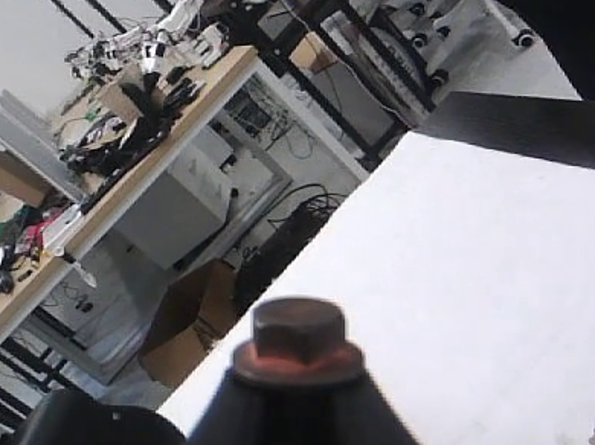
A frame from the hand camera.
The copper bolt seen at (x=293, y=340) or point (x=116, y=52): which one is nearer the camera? copper bolt seen at (x=293, y=340)
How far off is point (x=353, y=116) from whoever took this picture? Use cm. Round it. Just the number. 268
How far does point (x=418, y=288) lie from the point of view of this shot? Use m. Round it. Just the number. 0.67
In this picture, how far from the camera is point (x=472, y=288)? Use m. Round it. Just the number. 0.62
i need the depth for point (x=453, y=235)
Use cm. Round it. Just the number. 69
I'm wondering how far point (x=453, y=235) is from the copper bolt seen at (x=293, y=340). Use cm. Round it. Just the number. 60
